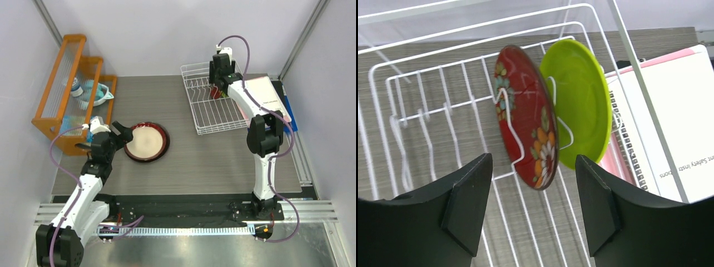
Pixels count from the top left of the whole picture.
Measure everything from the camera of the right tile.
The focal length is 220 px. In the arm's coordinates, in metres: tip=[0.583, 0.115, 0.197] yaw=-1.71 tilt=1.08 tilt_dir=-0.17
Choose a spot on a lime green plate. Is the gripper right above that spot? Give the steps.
Lime green plate: at (581, 106)
Going straight down, the gripper lands at: (527, 167)
Error right in the picture ≈ 0.053 m
Error up in the picture ≈ 0.063 m
Picture right, in the arm's axes = (cos(yaw), sin(yaw)) = (cos(-1.71), sin(-1.71)) = (-0.139, -0.990)
Picture up, in the arm's axes = (-sin(yaw), cos(yaw)) = (0.990, -0.139)
Move = error right * picture right + error up * picture up = 0.053 * (-0.139, -0.990) + 0.063 * (0.990, -0.139) = (0.055, -0.061) m
Goal = tip + move = (0.583, 0.115) + (0.055, -0.061) = (0.638, 0.054) m
Distance to move = sqrt(0.055^2 + (-0.061)^2) = 0.082 m
Lined up (within 0.02 m)? 0.082 >= 0.02, so no
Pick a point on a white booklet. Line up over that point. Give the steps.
White booklet: at (669, 122)
Going straight down, the gripper lands at: (527, 167)
Error right in the picture ≈ 0.213 m
Error up in the picture ≈ 0.071 m
Picture right, in the arm's axes = (cos(yaw), sin(yaw)) = (cos(-1.71), sin(-1.71)) = (-0.139, -0.990)
Picture up, in the arm's axes = (-sin(yaw), cos(yaw)) = (0.990, -0.139)
Move = error right * picture right + error up * picture up = 0.213 * (-0.139, -0.990) + 0.071 * (0.990, -0.139) = (0.041, -0.221) m
Goal = tip + move = (0.583, 0.115) + (0.041, -0.221) = (0.624, -0.106) m
Distance to move = sqrt(0.041^2 + (-0.221)^2) = 0.225 m
Lined up to begin with (within 0.02 m)? 0.225 >= 0.02, so no
